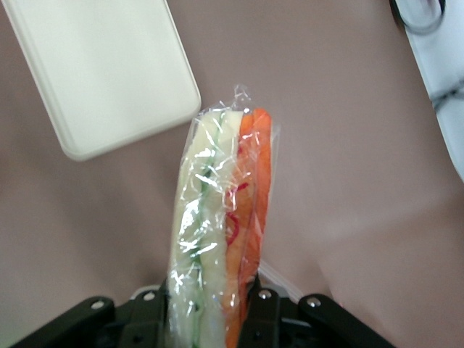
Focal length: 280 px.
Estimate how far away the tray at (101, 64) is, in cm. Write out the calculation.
Real size ~ 27.0 cm
Edges: (35, 83), (176, 29)
Apparent size = sqrt((176 - 35)**2 + (83 - 29)**2) = 151 px
Depth = focal length * real size / apparent size = 280 * 27.0 / 151 = 50.1 cm
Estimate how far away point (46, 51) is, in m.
0.488
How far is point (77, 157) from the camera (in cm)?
50.7
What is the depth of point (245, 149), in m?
0.157
